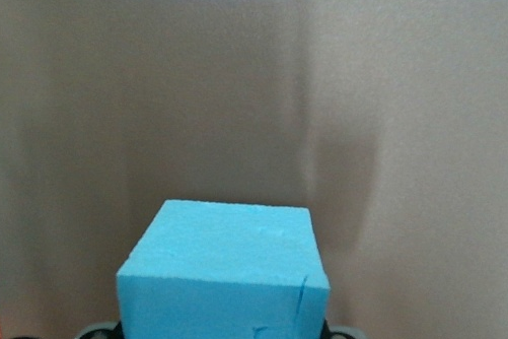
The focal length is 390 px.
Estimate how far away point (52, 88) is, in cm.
15.9
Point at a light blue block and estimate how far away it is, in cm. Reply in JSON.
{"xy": [223, 281], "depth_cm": 10.7}
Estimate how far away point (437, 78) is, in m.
0.148
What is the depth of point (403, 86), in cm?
14.9
